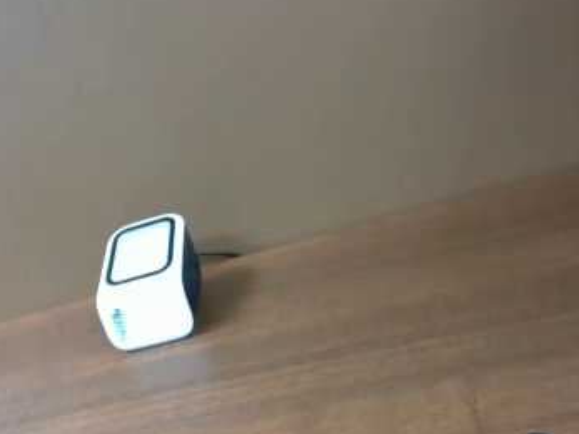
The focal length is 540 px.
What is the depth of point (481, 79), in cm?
54.7
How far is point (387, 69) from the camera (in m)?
0.55
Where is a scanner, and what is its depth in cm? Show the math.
Position in the image: (149, 282)
Edge pixels: (97, 295), (199, 270)
Apparent span = √((199 − 97)² + (295 − 270)²) = 105 px
True span ≈ 10.2 cm
Distance = focal length × true span ÷ apparent span = 540 × 10.2 ÷ 105 = 52.5 cm
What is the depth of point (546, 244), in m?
0.46
